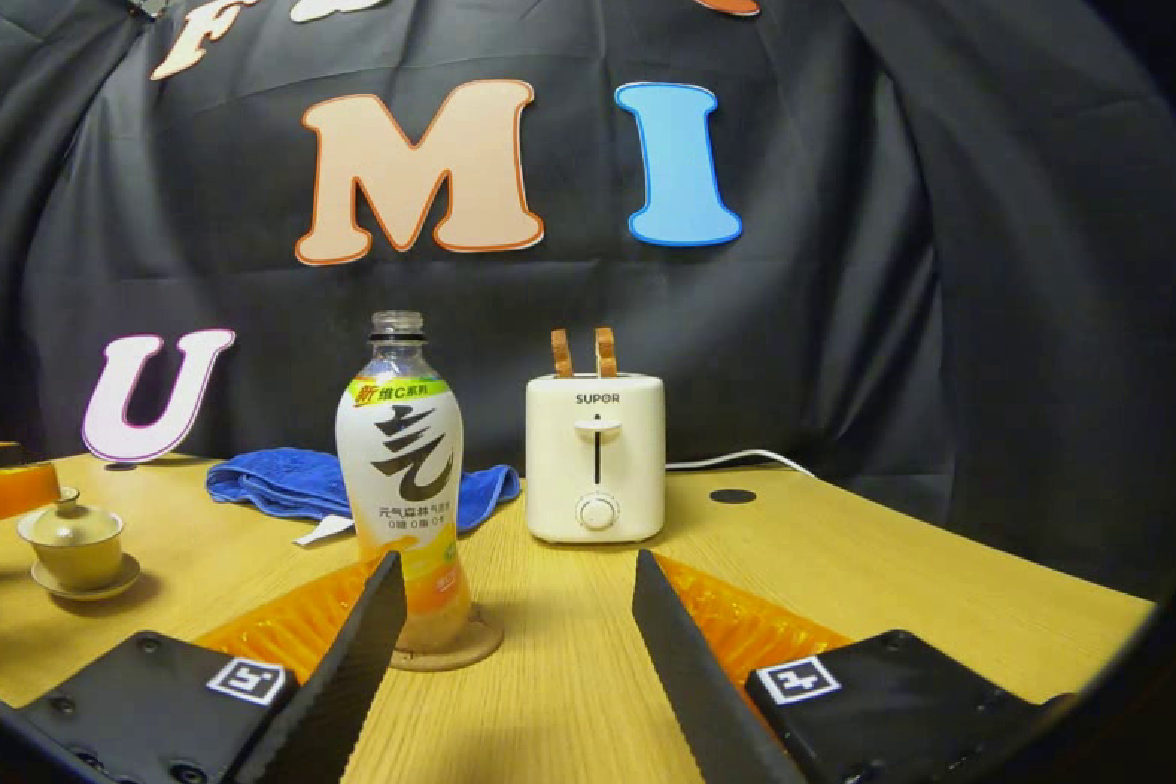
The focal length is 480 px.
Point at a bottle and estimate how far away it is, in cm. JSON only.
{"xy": [398, 413], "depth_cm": 22.1}
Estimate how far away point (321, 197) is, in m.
0.68
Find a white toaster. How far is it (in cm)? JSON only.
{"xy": [596, 416], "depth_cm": 42.5}
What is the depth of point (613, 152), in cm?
67.3
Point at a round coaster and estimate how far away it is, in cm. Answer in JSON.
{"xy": [477, 640], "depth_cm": 25.4}
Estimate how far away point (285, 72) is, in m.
0.69
